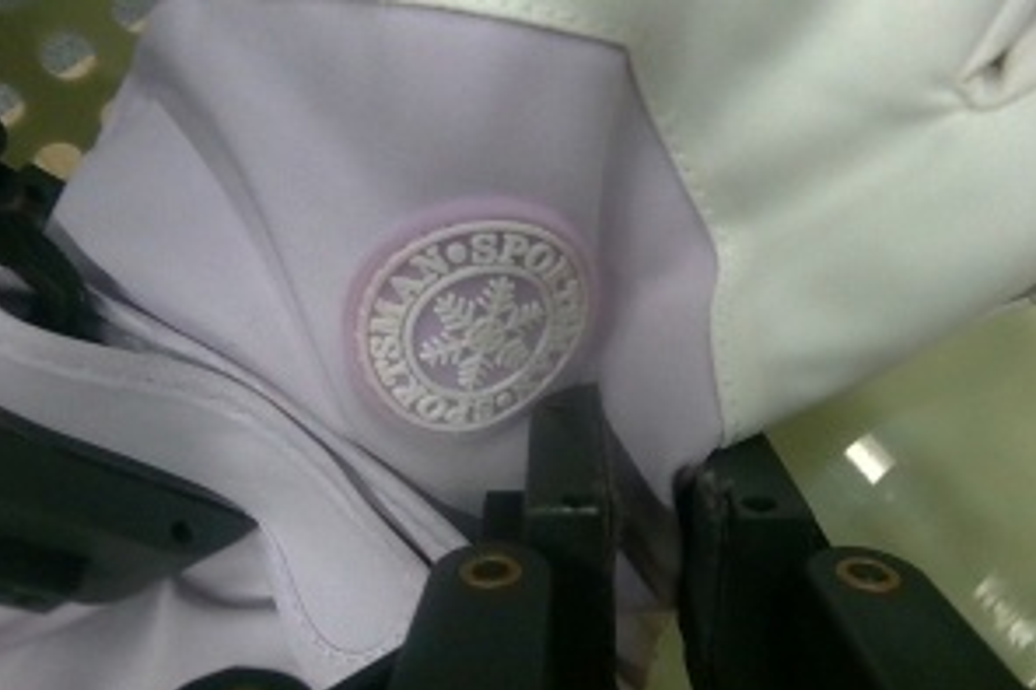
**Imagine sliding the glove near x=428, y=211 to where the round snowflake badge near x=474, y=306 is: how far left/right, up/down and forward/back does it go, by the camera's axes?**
0.004m right, 0.008m down, 0.006m forward

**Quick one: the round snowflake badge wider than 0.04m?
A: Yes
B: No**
B

